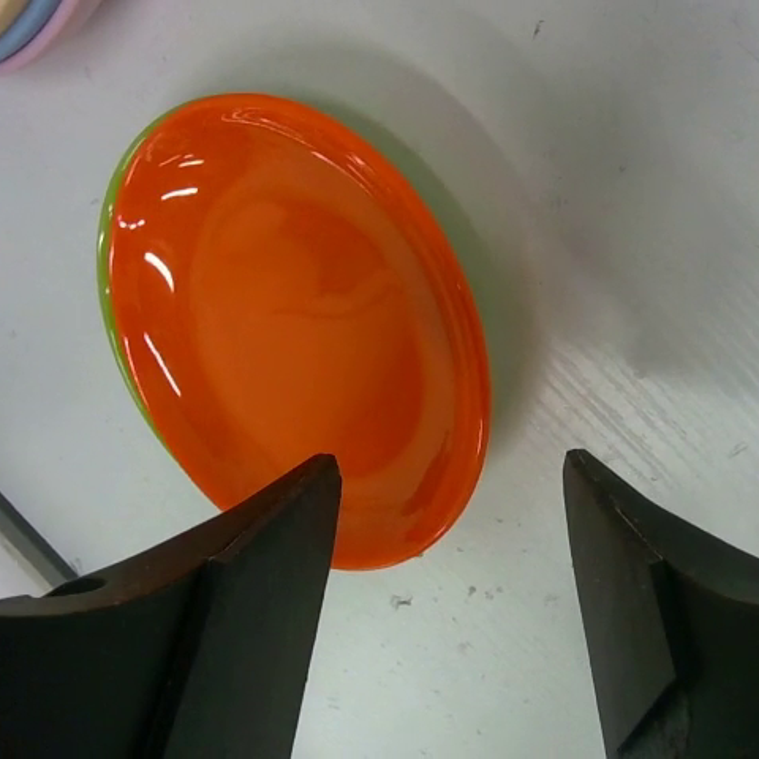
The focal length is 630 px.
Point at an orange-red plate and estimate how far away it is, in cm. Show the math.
Position in the image: (288, 301)
Endpoints: (185, 107), (410, 556)
Size in pixels = √((410 - 185)² + (556 - 107)²) = 502 px
True size ≈ 15.2 cm
Depth = focal length × true size / size in pixels = 630 × 15.2 / 502 = 19.1 cm
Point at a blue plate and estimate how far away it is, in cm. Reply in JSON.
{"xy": [15, 35], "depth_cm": 19.1}
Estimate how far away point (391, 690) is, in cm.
26.8
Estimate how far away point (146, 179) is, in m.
0.199
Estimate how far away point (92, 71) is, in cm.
20.8
